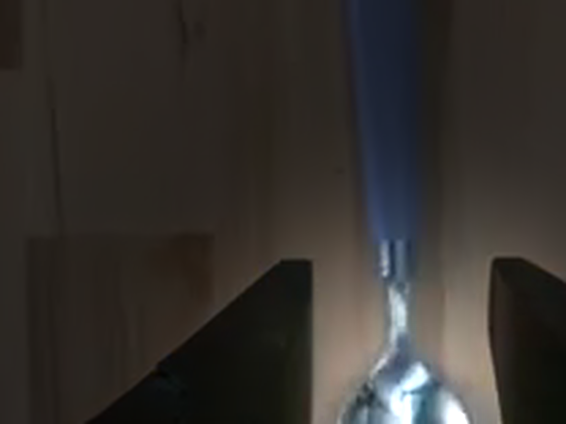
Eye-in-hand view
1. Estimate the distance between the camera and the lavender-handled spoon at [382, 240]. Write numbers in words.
nine inches
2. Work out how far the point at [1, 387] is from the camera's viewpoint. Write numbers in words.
eight inches
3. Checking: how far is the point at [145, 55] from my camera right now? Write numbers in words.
eight inches
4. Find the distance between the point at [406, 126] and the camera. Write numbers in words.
eight inches
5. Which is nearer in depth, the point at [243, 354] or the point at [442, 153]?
the point at [243, 354]
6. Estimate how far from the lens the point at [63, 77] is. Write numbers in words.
eight inches
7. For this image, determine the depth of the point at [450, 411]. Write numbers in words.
nine inches
